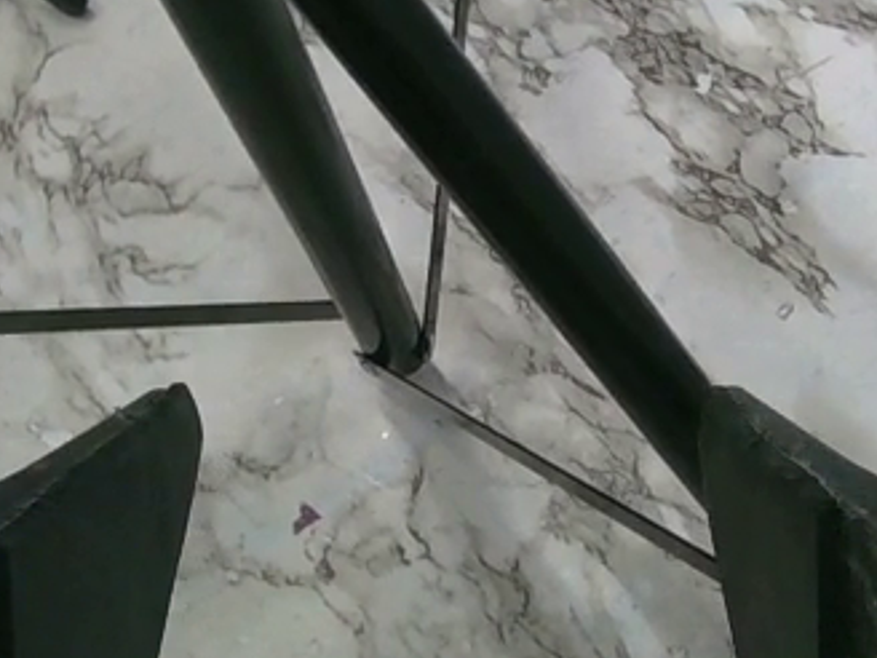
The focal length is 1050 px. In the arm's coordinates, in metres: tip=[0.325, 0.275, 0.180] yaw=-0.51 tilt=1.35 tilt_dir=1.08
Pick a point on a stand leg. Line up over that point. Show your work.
Stand leg: at (228, 14)
Going straight down, the gripper lands at: (519, 619)
Gap right in the image ≈ -0.037 m
Gap up in the image ≈ 0.070 m
Image right, in the arm's axes = (cos(yaw), sin(yaw)) = (cos(-0.51), sin(-0.51)) = (0.873, -0.488)
Image up, in the arm's axes = (-sin(yaw), cos(yaw)) = (0.488, 0.873)
Move = gap right × image right + gap up × image up = -0.037 × (0.873, -0.488) + 0.070 × (0.488, 0.873) = (0.002, 0.079) m
Goal = tip + move = (0.325, 0.275) + (0.002, 0.079) = (0.327, 0.354) m
Length of the move = √(0.002² + 0.079²) = 0.079 m
Lined up already (within 0.02 m)? 0.079 ≥ 0.02, so no
